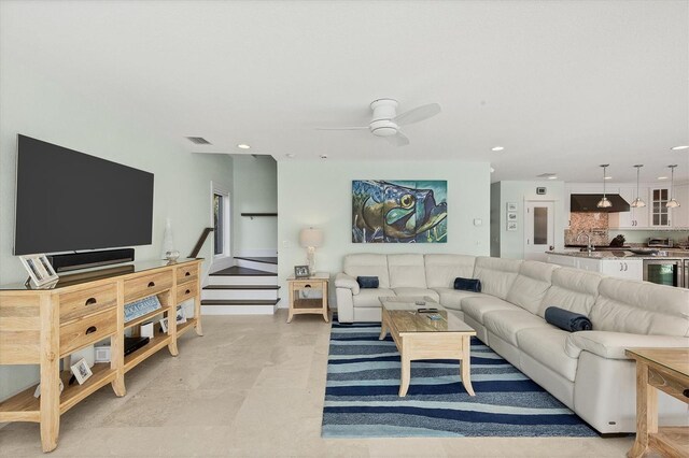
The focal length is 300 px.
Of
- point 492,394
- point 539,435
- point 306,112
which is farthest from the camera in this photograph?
point 306,112

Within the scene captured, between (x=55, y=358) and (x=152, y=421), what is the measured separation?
0.77 m

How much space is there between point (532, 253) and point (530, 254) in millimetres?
63

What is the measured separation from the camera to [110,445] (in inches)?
74.3

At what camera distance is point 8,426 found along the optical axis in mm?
2066

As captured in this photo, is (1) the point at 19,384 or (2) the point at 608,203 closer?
(1) the point at 19,384

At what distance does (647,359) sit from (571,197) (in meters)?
7.59

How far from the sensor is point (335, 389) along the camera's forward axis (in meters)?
2.52

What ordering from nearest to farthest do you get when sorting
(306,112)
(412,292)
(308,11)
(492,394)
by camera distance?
1. (308,11)
2. (492,394)
3. (306,112)
4. (412,292)

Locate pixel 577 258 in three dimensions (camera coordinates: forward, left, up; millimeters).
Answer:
(5383, -4233, -538)

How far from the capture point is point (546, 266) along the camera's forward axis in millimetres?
3596

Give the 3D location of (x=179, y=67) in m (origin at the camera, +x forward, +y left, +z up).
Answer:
(2.20, 1.23, 1.20)

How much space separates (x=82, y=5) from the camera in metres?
1.62

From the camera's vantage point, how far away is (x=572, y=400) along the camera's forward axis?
2.14 metres

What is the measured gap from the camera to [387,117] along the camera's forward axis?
8.93ft

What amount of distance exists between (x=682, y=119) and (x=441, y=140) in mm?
2443

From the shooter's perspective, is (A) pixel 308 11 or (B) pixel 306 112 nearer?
(A) pixel 308 11

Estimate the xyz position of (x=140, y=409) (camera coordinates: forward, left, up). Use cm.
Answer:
(228, 157, -138)

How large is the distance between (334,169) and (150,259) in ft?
10.1

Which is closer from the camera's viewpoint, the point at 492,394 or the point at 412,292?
the point at 492,394

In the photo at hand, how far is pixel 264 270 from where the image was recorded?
597 centimetres

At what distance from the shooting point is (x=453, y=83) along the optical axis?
2420 mm

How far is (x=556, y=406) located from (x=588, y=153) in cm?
415
